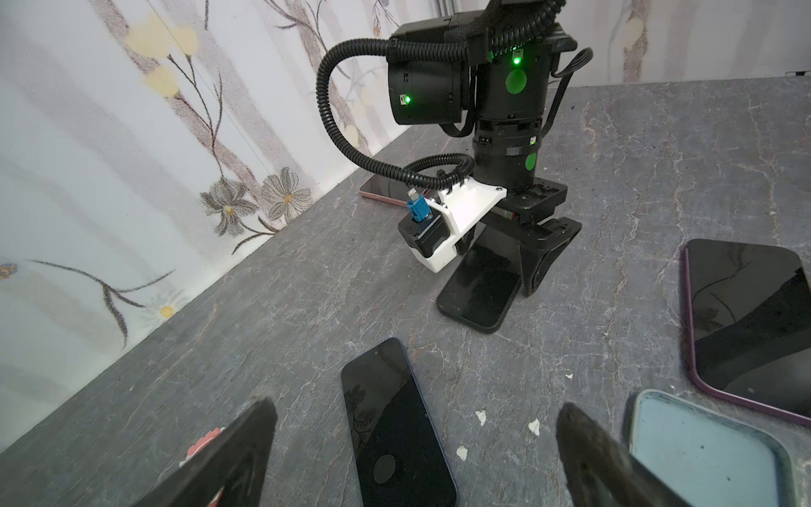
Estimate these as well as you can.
1. How far do I shift left or right to line up with the dark phone case at (344, 386)? I need it in centimetres. Answer in JSON. Positive means right.
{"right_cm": -6.8}
2. Along the gripper's pointing direction, how far is the fingertip plane from the dark phone case at (344, 386)? I need it in centimetres. Answer in JSON.
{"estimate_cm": 13.6}
